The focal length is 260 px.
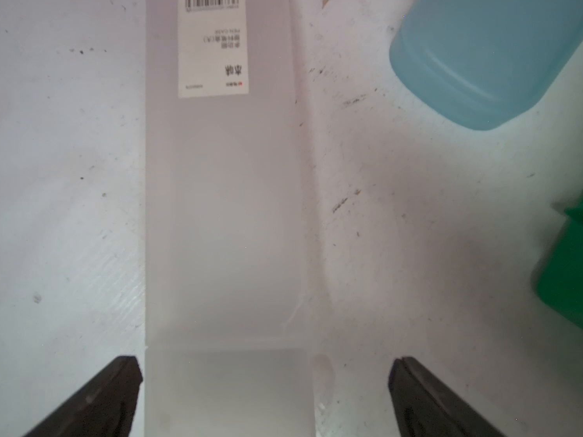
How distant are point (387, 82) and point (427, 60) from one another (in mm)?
20

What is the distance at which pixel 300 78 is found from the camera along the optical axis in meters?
0.147

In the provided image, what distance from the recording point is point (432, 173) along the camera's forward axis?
144 millimetres

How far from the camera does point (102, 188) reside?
0.135m

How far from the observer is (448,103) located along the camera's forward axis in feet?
0.452

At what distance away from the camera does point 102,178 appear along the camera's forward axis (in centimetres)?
13.5

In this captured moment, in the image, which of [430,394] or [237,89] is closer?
[430,394]

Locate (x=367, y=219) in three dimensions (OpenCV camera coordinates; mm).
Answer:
(39, 1, 140)

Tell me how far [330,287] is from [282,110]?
91 mm

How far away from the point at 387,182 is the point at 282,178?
2.20 inches

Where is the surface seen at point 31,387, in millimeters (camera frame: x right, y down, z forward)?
(-131, 79, 121)

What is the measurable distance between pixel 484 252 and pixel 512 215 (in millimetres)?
23

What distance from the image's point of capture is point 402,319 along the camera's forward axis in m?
0.134

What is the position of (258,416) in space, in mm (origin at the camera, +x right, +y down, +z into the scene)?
(-16, 90, 125)

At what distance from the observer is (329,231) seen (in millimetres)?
138

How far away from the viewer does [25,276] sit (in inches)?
5.01

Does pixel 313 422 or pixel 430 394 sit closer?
pixel 430 394

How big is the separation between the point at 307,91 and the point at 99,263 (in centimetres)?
14.0

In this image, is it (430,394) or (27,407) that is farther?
(27,407)

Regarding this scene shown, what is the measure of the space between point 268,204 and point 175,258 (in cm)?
5.5

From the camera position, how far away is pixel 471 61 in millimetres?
134
